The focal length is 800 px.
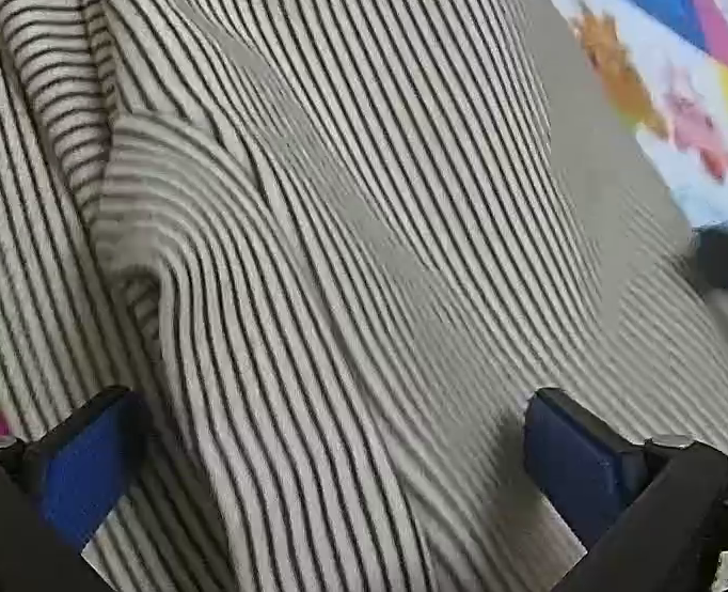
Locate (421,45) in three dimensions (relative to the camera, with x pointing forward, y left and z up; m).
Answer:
(0.167, -0.013, 0.054)

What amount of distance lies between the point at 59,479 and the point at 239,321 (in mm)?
39

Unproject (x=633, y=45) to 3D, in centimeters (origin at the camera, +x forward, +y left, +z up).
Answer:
(32.9, -12.1, 10.9)

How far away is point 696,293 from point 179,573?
0.16 metres

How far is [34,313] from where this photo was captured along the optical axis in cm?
14.6

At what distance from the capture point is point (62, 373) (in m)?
0.14

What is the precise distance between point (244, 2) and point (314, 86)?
0.02 meters

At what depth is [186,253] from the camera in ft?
0.42

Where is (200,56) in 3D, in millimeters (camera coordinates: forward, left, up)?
(144, 31, 45)

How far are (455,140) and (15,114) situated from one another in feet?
0.30

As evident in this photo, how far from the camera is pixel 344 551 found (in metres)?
0.13

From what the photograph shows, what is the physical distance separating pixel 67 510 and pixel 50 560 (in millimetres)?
35

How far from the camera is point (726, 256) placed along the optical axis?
21.1cm

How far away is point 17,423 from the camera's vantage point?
14.1 centimetres

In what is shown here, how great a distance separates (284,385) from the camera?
0.13m

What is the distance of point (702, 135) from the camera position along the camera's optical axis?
331 millimetres

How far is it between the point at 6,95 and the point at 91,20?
0.03 meters

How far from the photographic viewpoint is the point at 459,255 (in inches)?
6.31
